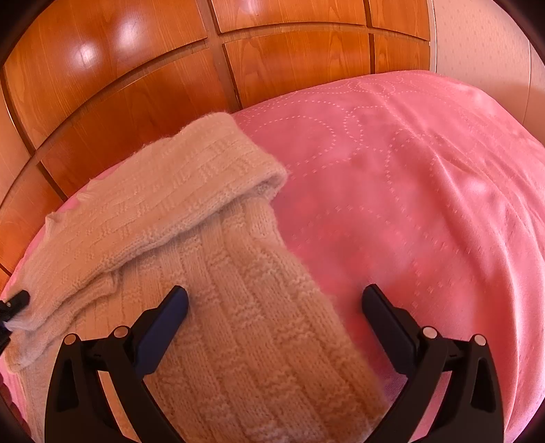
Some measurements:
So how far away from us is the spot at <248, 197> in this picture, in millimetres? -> Estimated at 155 millimetres.
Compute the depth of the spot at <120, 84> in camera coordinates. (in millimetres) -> Around 233 millimetres.
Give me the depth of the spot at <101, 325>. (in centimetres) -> I'd say 10.8 centimetres.
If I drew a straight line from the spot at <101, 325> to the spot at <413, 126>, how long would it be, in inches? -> Roughly 14.4 inches.
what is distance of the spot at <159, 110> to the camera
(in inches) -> Approximately 11.5 inches.
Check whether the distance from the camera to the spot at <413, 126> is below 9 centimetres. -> Nope
